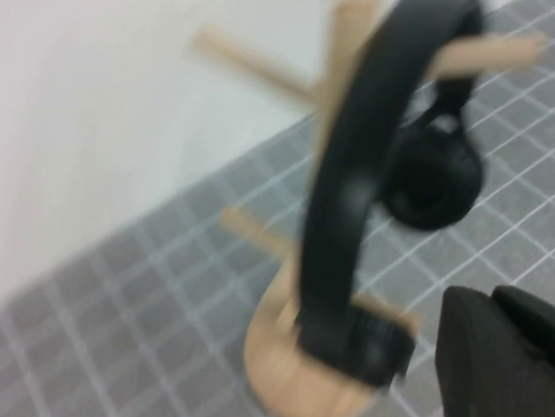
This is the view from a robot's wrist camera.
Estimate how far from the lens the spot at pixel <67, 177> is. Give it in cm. 47.5 centimetres.
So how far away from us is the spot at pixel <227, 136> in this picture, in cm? 55.7 centimetres.
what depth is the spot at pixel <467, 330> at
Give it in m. 0.092 metres.
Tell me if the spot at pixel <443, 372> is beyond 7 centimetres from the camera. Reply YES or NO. YES.
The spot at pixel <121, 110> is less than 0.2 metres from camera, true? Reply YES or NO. NO.
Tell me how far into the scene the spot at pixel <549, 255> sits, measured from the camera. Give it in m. 0.471 metres.
